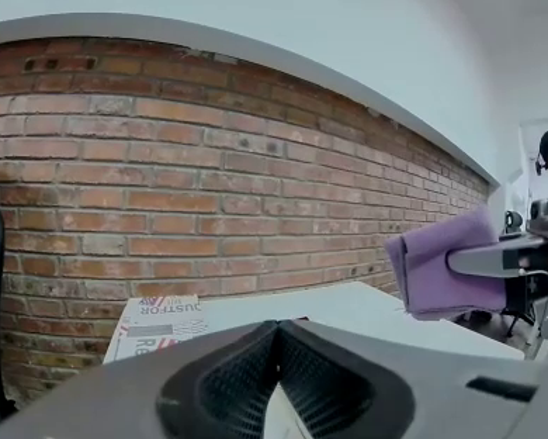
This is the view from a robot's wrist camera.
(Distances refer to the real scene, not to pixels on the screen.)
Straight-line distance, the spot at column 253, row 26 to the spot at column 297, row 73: 0.196 metres.
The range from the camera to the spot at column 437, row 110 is 0.801 metres.
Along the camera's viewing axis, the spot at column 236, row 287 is 0.608 metres out.
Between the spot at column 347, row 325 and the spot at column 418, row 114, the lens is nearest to the spot at column 347, row 325.
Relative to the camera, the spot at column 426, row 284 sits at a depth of 0.209 metres.
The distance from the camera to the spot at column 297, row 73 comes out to 0.561 metres.
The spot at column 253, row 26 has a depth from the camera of 0.409 metres.
